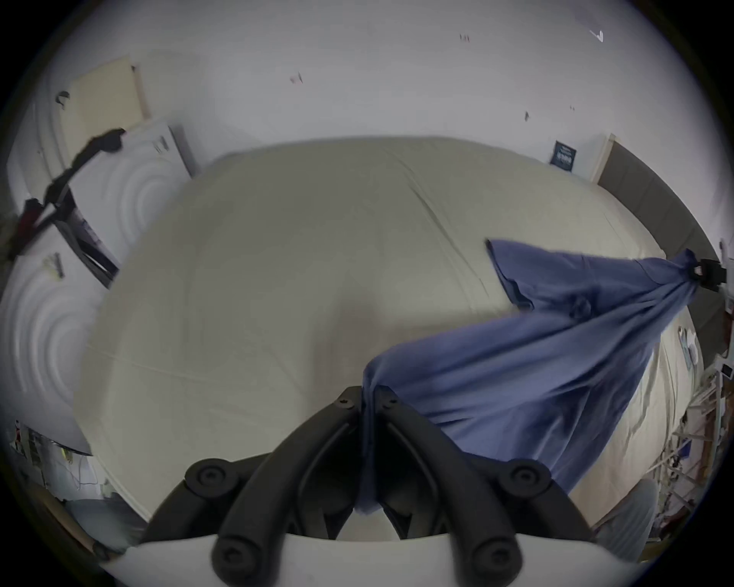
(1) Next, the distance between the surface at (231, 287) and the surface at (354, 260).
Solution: ~7.8 in
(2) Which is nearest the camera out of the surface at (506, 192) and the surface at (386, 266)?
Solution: The surface at (386, 266)
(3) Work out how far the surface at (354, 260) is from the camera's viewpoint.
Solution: ~12.2 in
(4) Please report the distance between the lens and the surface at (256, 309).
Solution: ~10.8 in
